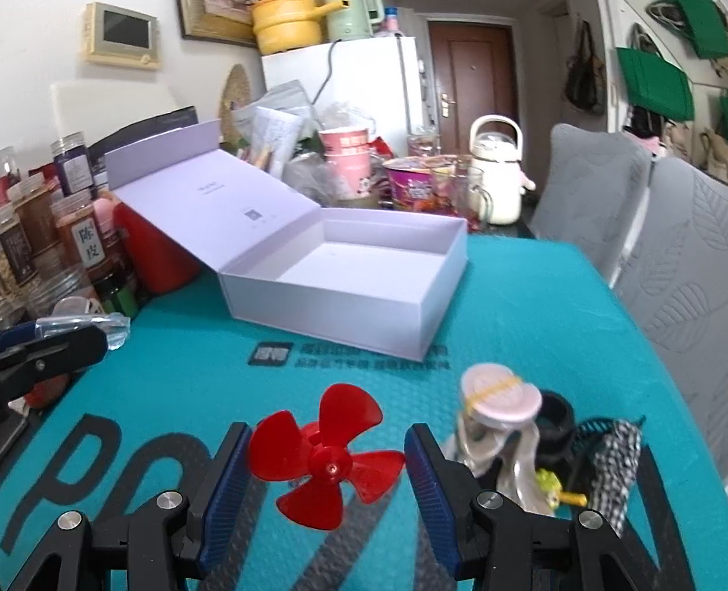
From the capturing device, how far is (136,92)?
579mm

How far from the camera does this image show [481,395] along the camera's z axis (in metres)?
0.204

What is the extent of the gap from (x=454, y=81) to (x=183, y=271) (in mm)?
3897

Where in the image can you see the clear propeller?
(89, 324)

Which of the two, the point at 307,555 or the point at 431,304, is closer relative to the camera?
the point at 307,555

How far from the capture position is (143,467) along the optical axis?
212 millimetres

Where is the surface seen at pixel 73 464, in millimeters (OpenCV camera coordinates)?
(-250, 140, 205)

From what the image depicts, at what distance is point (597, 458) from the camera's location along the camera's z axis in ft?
0.586

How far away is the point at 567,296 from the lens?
372mm

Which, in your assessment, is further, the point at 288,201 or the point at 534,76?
the point at 534,76

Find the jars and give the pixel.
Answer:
(22,245)

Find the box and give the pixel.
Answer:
[355,289]

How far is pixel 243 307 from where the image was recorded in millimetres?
376

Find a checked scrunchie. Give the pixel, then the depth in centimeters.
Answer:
(616,463), 16.7 centimeters

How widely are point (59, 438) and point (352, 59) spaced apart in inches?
47.01

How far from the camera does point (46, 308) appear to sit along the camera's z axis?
0.909 feet

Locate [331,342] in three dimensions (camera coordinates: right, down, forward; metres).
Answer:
(-0.032, 0.045, 0.340)

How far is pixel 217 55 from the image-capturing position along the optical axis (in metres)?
0.865

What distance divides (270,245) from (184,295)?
14.8 centimetres

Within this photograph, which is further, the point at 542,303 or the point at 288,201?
the point at 288,201

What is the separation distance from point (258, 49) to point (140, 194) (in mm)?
1093

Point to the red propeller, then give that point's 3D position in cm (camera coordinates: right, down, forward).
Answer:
(329, 457), at (-1.0, 5.1, 10.4)

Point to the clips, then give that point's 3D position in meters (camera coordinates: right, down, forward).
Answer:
(500, 422), at (0.081, 0.072, 0.188)
